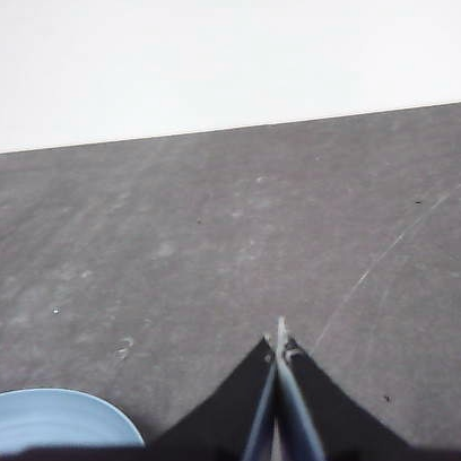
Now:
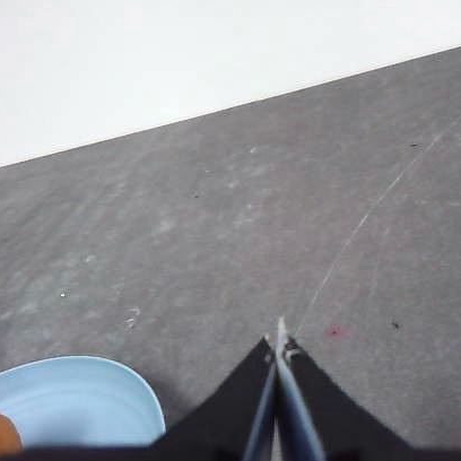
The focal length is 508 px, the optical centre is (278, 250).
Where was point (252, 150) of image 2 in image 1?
[259, 180]
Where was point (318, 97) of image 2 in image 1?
[328, 132]
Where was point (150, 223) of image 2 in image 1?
[151, 244]
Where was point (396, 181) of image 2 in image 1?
[398, 239]
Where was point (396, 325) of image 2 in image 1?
[387, 398]
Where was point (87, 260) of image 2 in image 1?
[83, 275]
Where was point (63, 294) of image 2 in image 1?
[56, 310]
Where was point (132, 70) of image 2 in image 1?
[147, 78]
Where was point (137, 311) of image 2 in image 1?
[130, 341]
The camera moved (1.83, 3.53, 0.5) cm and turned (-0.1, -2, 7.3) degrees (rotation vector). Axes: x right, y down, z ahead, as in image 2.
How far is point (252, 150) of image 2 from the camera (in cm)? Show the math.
In image 1: (259, 180)
Lens distortion: small
Without the rotation = (259, 180) rotated by (0.1, 2, -7.3) degrees = (268, 181)
Disparity in y = 181 − 150 = 31 px
Pixels from centre = 181 − 250 = -69 px
Depth = (focal length × move down − pixels from centre × move ahead) ÷ disparity = (508 × 3.53 − (-69) × 0.5) ÷ 31 = (1793.24 − (-34.5)) ÷ 31 = 1827.74 ÷ 31 = 59.0 cm
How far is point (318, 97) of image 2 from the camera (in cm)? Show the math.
In image 1: (328, 132)
Lens distortion: small
Without the rotation = (328, 132) rotated by (0.1, 2, -7.3) degrees = (330, 124)
Disparity in y = 124 − 97 = 27 px
Pixels from centre = 124 − 250 = -126 px
Depth = (focal length × move down − pixels from centre × move ahead) ÷ disparity = (508 × 3.53 − (-126) × 0.5) ÷ 27 = (1793.24 − (-63)) ÷ 27 = 1856.24 ÷ 27 = 68.7 cm
